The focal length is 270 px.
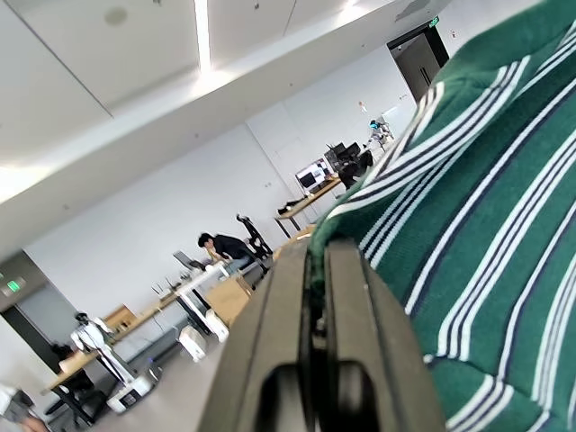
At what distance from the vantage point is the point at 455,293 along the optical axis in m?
0.124

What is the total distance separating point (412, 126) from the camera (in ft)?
0.350

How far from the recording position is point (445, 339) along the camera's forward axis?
0.123m

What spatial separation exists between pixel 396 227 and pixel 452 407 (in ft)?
0.257

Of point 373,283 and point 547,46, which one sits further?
point 547,46

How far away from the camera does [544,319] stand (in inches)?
5.27

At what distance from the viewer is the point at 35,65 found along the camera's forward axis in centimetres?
175.4

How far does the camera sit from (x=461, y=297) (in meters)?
0.125

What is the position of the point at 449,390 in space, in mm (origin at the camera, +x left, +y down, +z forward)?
(-64, 68, 116)

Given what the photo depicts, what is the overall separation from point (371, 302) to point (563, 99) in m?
0.150

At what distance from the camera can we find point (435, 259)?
0.394 feet

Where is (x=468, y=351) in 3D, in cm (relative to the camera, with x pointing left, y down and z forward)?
(-7.7, 5.4, 12.4)

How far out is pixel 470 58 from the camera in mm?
114

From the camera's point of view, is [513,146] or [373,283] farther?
[513,146]

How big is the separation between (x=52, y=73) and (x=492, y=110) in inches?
107.08

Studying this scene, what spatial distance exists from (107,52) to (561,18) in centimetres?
266.2

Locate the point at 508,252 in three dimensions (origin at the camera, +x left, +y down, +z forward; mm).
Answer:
(-102, 10, 131)

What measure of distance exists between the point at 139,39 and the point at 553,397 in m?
2.723

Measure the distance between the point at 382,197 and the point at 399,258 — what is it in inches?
1.16

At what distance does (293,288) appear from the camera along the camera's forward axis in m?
0.069

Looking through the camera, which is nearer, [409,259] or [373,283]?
[373,283]
